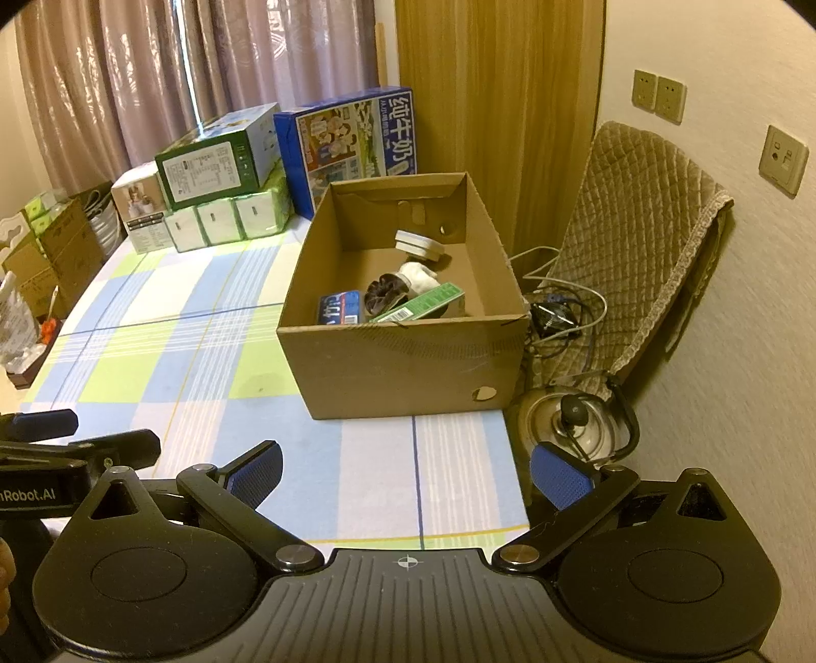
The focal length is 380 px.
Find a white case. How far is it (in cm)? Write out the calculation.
Position in the image: (418, 244)
Opposite edges: (395, 238), (445, 255)
Size in pixels = sqrt((445 - 395)**2 + (255 - 238)**2) = 53 px
Physical size ~ 8.0 cm
Depth = focal length * physical size / size in pixels = 380 * 8.0 / 53 = 57.4 cm
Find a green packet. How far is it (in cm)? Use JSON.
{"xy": [424, 304], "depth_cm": 43.5}
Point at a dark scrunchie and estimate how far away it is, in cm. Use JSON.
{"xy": [383, 294], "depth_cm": 45.5}
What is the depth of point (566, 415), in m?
0.510
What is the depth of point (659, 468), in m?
0.733
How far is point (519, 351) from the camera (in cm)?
33.1
